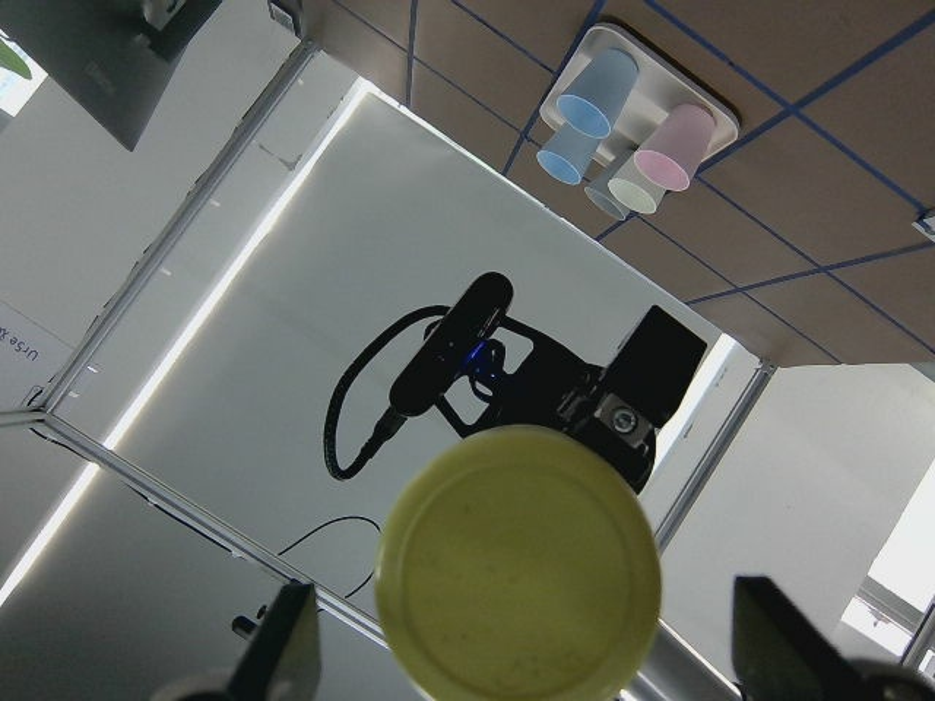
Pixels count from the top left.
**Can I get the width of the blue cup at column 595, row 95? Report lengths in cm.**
6.3 cm

